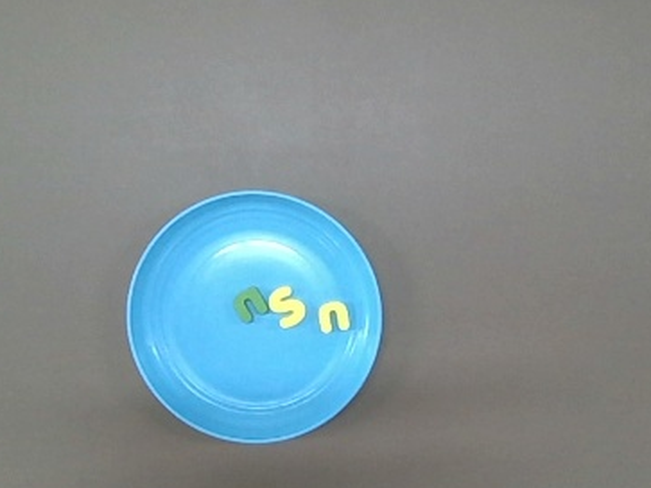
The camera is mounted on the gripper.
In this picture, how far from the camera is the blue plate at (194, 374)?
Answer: 55.3 cm from the camera.
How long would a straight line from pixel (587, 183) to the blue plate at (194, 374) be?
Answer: Somewhere around 35.3 cm.
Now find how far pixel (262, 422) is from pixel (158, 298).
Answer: 12.8 cm
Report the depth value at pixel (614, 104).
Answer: Its depth is about 56.8 cm.
